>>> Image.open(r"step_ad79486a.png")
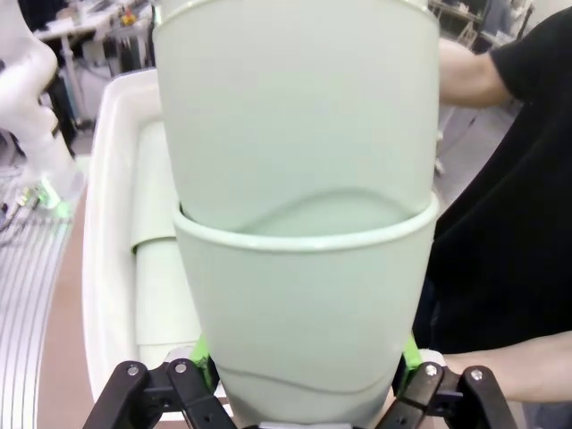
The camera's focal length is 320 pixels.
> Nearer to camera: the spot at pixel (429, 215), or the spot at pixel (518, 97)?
the spot at pixel (429, 215)
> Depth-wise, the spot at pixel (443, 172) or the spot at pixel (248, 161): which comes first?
the spot at pixel (248, 161)
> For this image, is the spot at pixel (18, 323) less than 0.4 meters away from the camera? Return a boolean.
false
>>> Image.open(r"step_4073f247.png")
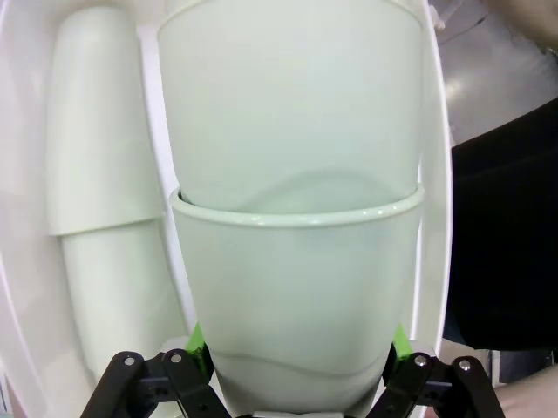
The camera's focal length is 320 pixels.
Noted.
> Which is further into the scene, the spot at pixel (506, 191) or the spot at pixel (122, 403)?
the spot at pixel (506, 191)
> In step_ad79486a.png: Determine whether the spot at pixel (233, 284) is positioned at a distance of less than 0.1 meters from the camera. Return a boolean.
true
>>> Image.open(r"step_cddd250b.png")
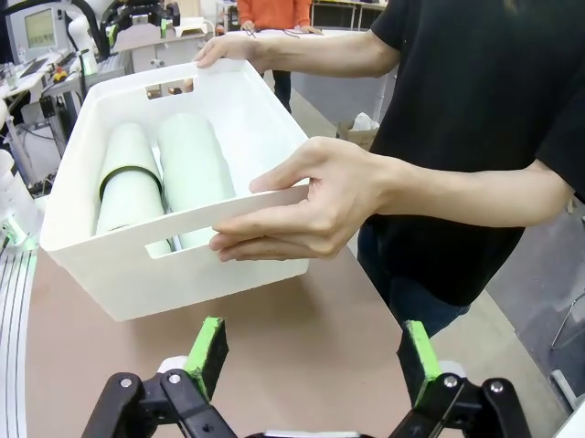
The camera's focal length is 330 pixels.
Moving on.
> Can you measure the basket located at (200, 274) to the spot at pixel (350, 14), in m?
~6.558 meters
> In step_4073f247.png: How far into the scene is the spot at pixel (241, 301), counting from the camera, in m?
~0.074 meters
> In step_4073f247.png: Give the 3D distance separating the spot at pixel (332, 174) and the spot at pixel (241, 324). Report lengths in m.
~0.045 meters
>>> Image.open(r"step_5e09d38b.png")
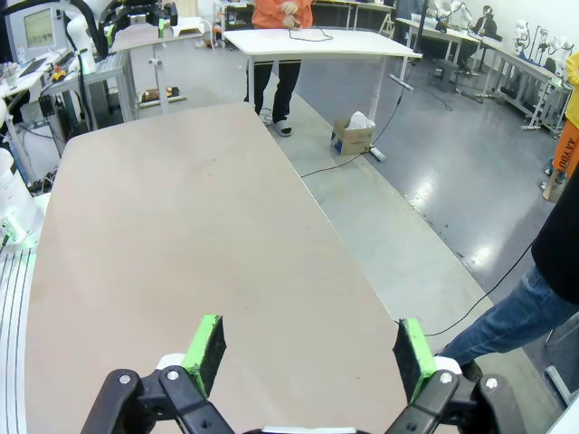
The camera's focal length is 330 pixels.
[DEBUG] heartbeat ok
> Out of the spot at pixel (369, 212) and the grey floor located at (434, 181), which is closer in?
the spot at pixel (369, 212)
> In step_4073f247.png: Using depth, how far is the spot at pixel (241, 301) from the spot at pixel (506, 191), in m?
~0.440 meters
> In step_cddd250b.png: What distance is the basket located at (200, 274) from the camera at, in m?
~0.307 meters
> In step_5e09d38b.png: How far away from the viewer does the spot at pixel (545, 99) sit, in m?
~3.720 meters
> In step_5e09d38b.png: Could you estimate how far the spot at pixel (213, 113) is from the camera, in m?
~0.963 meters
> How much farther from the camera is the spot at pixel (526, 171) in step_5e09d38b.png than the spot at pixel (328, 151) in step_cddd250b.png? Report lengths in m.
2.496 meters
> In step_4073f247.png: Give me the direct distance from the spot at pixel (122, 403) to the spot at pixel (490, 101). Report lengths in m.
~2.722 meters
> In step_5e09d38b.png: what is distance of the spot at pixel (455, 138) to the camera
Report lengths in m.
~3.023 meters
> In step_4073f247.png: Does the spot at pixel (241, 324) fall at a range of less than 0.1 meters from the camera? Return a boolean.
true
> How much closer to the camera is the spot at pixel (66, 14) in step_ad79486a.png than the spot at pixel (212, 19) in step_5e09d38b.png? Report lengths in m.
3.165 meters
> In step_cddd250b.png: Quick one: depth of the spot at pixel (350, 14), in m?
~5.234 meters
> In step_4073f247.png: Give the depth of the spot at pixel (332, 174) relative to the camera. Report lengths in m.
~0.060 meters
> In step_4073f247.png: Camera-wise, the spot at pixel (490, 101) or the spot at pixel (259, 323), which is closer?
the spot at pixel (259, 323)
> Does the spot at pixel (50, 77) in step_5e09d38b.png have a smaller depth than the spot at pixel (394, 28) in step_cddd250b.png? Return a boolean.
false
